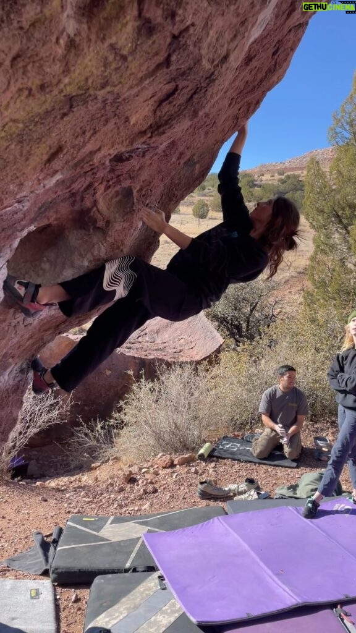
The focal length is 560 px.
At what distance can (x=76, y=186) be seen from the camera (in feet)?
9.33

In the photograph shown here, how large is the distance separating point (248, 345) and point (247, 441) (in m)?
3.02

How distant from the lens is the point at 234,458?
7305 millimetres

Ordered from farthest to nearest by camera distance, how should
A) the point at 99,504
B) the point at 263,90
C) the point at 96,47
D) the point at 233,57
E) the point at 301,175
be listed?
1. the point at 301,175
2. the point at 99,504
3. the point at 263,90
4. the point at 233,57
5. the point at 96,47

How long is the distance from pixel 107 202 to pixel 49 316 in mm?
749

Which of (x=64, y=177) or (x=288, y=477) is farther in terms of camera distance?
(x=288, y=477)

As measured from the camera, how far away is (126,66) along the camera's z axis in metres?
2.08

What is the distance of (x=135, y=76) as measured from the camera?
2.16m

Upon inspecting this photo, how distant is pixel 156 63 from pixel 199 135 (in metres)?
1.12

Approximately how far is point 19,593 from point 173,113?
3.72 metres

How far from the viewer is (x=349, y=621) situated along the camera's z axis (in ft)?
11.9

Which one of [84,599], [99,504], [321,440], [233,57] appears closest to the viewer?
[233,57]

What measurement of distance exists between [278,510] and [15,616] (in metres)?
2.50

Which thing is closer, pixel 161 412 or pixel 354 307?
pixel 161 412

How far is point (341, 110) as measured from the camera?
13.8 meters

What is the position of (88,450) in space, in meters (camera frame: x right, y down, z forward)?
(-1.48, 2.21, 9.22)

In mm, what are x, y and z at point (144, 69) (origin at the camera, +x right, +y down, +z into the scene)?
(-130, -953, 2160)

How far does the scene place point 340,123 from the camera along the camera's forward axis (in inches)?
542

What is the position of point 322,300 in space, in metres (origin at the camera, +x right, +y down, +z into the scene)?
(3.51, -0.40, 13.54)

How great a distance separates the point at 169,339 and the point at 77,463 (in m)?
3.32

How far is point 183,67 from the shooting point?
7.54ft

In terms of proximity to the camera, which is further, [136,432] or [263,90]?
[136,432]

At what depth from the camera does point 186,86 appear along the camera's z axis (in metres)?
2.46
